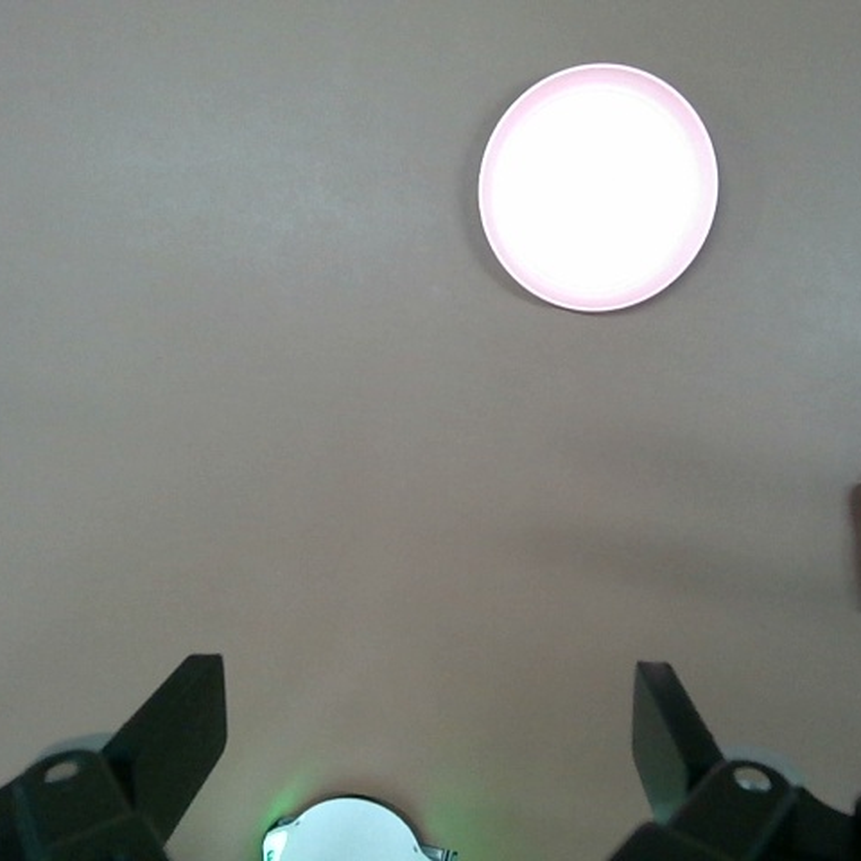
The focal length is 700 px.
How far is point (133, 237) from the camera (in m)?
0.625
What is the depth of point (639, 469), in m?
0.644
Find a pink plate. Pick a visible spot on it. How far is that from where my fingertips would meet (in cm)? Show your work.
Where the fingertips would meet: pixel (430, 701), depth ≈ 16.4 cm
Pink plate: pixel (598, 185), depth ≈ 59.3 cm
Ahead = object depth − fingertip depth = 59.3 − 16.4 = 42.9 cm
Right of the fingertips ≈ 11.7 cm
Down from the fingertips ≈ -27.8 cm
Total distance = √(ahead² + right² + down²) = √(42.9² + 11.7² + (-27.8)²) = 52.4 cm
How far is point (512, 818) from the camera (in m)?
0.719
